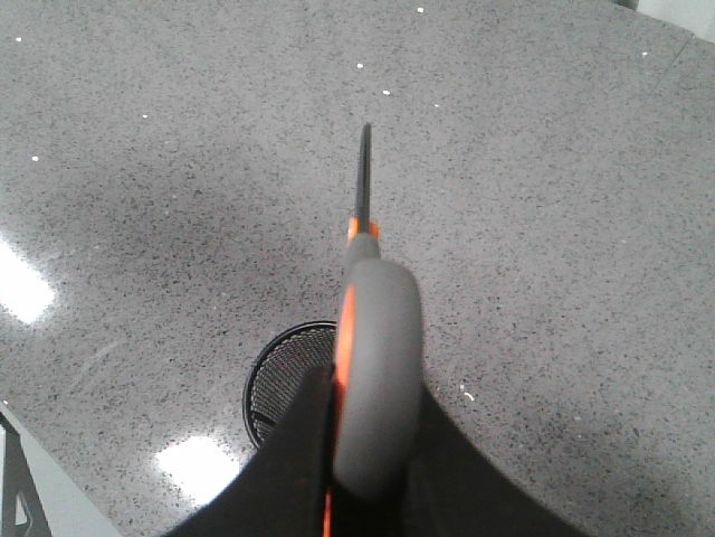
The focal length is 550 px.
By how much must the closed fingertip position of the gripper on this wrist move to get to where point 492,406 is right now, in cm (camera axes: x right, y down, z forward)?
(9.3, 7.6, 27.7)

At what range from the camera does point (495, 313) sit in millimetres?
424

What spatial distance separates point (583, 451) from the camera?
374 millimetres

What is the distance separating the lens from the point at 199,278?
47.2cm

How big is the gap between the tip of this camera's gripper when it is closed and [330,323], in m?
0.223

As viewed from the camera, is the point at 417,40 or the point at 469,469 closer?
the point at 469,469

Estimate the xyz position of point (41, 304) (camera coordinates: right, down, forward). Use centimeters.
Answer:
(-27.8, 4.2, 47.9)

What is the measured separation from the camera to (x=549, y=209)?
0.460 metres

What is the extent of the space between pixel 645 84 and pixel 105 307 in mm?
520

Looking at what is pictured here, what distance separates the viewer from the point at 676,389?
15.11 inches

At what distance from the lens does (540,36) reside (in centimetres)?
54.9

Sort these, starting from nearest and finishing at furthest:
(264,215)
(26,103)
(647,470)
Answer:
(647,470) < (264,215) < (26,103)

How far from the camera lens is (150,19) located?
63.6 centimetres

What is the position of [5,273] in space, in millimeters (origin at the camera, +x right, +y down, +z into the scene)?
(-323, 15, 499)

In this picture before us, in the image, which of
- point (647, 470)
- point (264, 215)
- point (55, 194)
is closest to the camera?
point (647, 470)

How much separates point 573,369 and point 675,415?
6.9 centimetres

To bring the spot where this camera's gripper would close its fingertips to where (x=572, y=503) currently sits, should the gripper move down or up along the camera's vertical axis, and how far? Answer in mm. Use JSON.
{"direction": "down", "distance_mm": 129}

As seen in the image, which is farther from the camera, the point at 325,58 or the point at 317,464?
the point at 325,58

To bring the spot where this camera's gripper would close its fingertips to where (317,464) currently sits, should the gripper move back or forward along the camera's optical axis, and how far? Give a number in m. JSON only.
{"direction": "back", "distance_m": 0.040}

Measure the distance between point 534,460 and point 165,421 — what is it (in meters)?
0.271

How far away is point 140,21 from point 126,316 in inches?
14.48

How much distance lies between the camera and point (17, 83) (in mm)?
614

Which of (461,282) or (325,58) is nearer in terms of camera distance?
(461,282)

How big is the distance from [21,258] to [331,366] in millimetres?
495

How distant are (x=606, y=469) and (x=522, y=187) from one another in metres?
0.228

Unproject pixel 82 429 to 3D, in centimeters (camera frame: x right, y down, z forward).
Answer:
(-21.6, 13.3, 42.6)

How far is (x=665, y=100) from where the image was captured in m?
0.496
